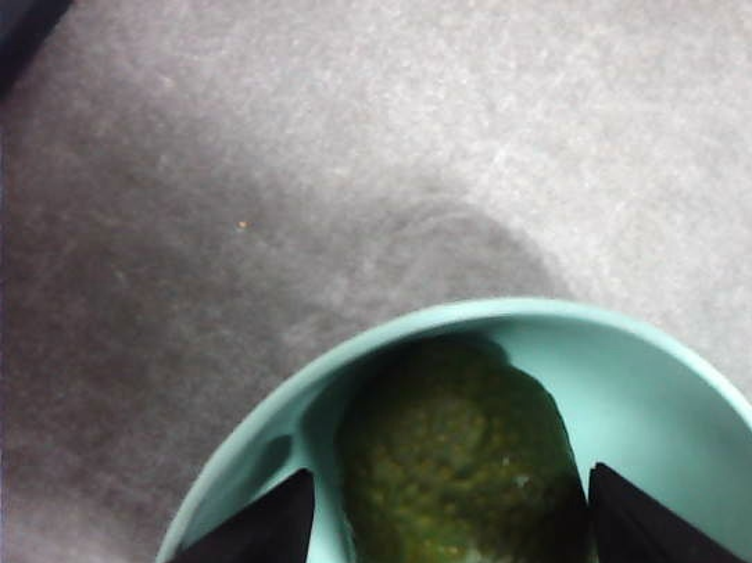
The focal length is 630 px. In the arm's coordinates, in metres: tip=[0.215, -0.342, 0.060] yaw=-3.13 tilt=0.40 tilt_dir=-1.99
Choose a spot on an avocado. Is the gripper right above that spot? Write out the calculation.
Avocado: at (465, 512)
Spot straight below the gripper: (459, 485)
Offset right in the picture ≈ -0.003 m
Offset up in the picture ≈ 0.000 m
Picture right, in the arm's axes = (cos(yaw), sin(yaw)) = (cos(-3.13), sin(-3.13)) = (-1.000, -0.012)
Picture up, in the arm's axes = (-sin(yaw), cos(yaw)) = (0.012, -1.000)
Move = offset right × picture right + offset up × picture up = -0.003 × (-1.000, -0.012) + 0.000 × (0.012, -1.000) = (0.003, 0.000) m
Goal = tip + move = (0.215, -0.342) + (0.003, 0.000) = (0.218, -0.342) m
Distance to move = √(0.003² + 0.000²) = 0.003 m
Lined up (within 0.02 m)? 0.003 < 0.02, so yes
